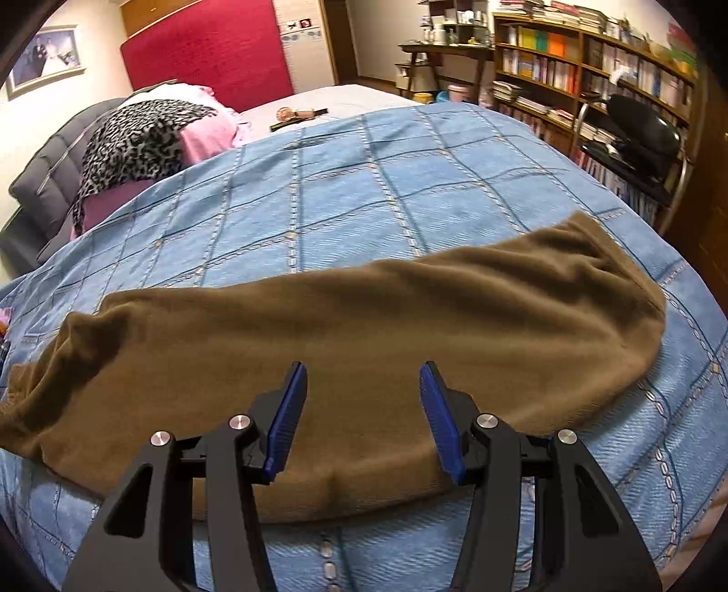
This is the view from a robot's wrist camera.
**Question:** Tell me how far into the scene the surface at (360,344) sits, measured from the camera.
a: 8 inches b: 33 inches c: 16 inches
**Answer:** a

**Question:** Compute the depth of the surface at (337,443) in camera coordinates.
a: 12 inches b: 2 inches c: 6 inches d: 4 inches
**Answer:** c

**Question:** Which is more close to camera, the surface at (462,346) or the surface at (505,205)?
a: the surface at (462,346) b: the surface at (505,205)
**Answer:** a

